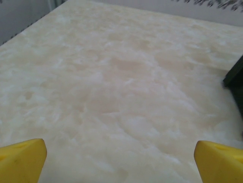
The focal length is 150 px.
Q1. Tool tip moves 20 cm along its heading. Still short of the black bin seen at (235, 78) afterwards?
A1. Nope

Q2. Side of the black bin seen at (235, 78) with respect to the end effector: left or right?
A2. Right

